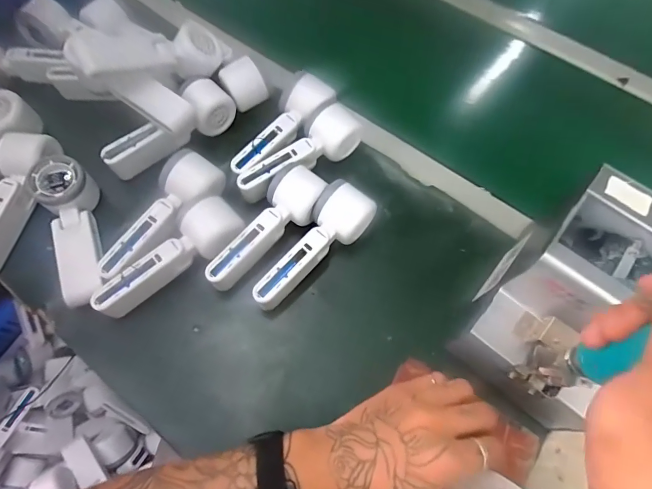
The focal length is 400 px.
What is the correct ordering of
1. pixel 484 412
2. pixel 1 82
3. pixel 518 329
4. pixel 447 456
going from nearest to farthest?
pixel 447 456 → pixel 484 412 → pixel 518 329 → pixel 1 82

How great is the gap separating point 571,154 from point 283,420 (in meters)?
0.785

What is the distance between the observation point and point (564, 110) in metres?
0.815

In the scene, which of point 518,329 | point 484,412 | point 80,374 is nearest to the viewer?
point 484,412

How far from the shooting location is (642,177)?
2.478ft

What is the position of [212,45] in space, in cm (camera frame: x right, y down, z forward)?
(-13.9, -24.3, 48.1)

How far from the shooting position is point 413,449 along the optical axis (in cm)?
27.8

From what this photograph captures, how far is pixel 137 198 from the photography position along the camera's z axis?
51.3 cm

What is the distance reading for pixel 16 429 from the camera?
0.658 metres

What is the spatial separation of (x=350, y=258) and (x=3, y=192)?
14.91 inches

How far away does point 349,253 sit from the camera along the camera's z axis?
1.512ft

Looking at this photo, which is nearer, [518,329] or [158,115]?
[518,329]

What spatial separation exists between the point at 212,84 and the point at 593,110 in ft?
2.380

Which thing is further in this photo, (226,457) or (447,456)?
(226,457)

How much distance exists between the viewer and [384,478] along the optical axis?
0.280 m

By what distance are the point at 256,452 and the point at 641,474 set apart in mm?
242

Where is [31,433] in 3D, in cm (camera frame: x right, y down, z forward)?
(-51.3, 32.8, 67.6)

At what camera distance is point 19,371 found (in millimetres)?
720

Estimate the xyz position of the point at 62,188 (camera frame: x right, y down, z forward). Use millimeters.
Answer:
(-279, -60, 413)

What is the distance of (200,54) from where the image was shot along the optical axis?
0.473 meters

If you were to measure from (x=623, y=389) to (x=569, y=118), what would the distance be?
75.7 cm

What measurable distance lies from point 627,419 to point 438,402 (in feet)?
0.395
